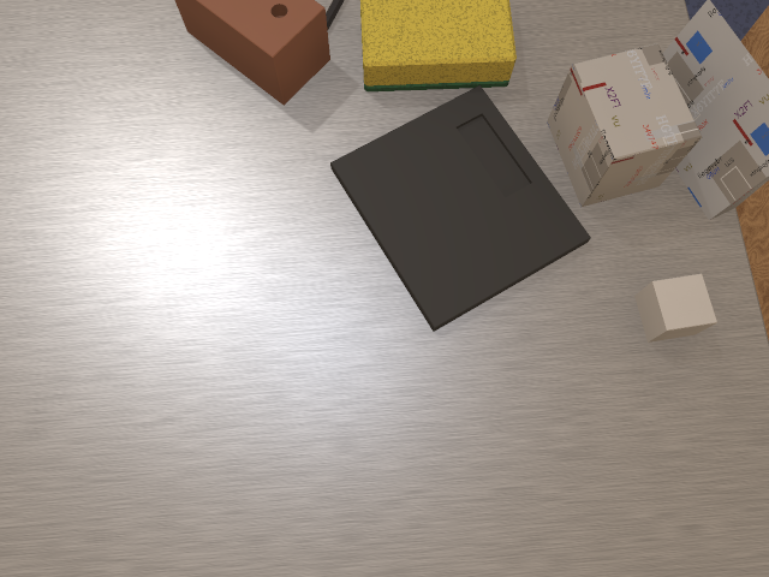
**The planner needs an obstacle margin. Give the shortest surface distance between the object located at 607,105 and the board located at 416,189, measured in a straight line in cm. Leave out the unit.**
1.0

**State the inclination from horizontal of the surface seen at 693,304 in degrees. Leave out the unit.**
0

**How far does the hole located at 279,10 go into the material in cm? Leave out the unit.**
1.0

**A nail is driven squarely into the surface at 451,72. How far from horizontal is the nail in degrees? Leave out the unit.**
0

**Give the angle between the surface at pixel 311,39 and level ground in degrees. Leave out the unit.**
90

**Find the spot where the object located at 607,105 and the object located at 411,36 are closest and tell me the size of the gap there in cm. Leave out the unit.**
3.6

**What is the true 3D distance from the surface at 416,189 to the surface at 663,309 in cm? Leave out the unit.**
15.9

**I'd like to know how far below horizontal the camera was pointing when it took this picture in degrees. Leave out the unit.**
72

